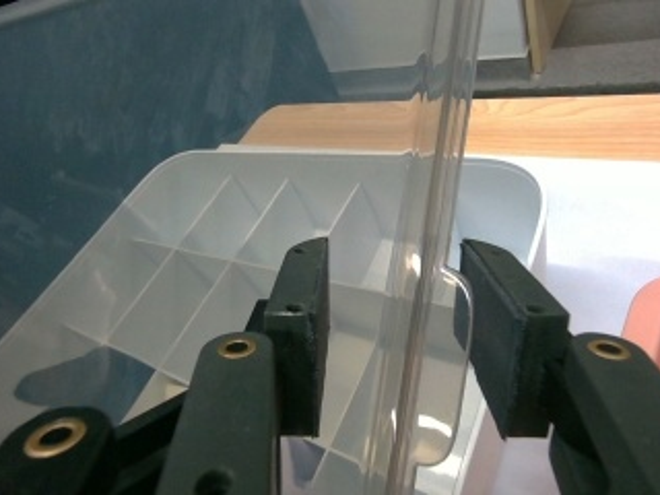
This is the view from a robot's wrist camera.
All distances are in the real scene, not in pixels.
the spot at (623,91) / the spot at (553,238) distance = 111.5 cm.
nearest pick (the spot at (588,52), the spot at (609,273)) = The spot at (609,273).
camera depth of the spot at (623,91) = 110.8 cm.
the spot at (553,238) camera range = 27.1 cm.
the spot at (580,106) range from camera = 35.2 cm.
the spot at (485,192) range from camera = 23.7 cm.
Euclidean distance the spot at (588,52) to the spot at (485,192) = 132.9 cm.
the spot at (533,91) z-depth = 124.9 cm.
